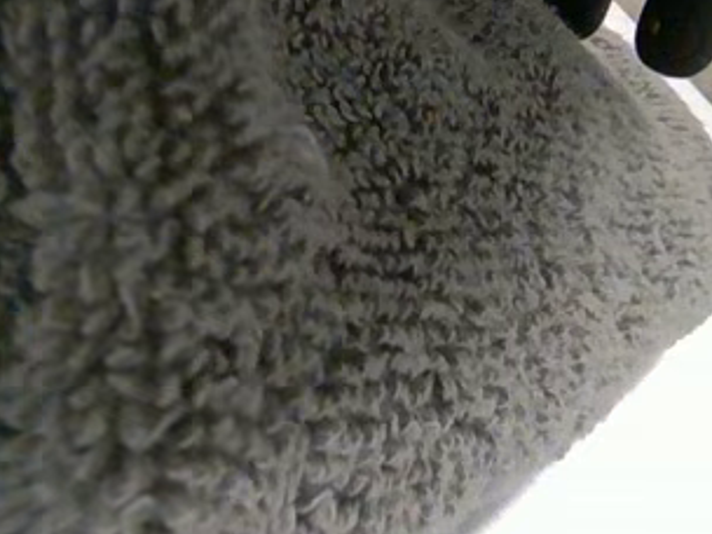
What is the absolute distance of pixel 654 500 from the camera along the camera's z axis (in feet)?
0.642

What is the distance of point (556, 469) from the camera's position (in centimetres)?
17.8

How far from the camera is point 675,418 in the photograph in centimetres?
23.0

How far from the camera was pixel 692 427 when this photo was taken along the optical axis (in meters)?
0.233

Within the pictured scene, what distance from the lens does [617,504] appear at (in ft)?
0.606
